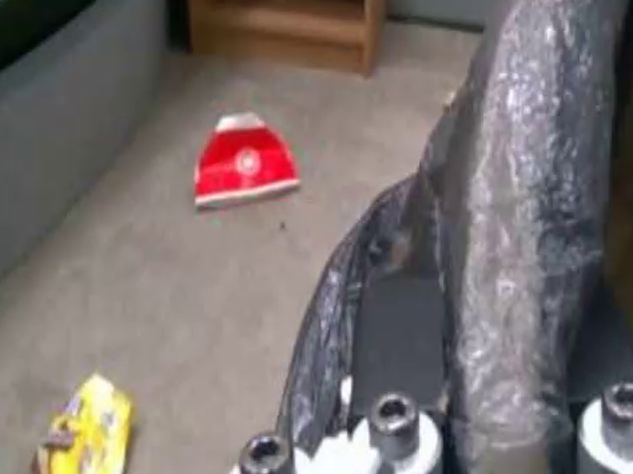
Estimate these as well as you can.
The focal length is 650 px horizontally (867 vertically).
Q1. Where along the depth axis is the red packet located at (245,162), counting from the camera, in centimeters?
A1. 106 cm

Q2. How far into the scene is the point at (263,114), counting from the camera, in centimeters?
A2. 127 cm

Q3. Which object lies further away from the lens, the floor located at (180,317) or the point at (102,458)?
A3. the floor located at (180,317)

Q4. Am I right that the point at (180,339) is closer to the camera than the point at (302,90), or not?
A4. yes

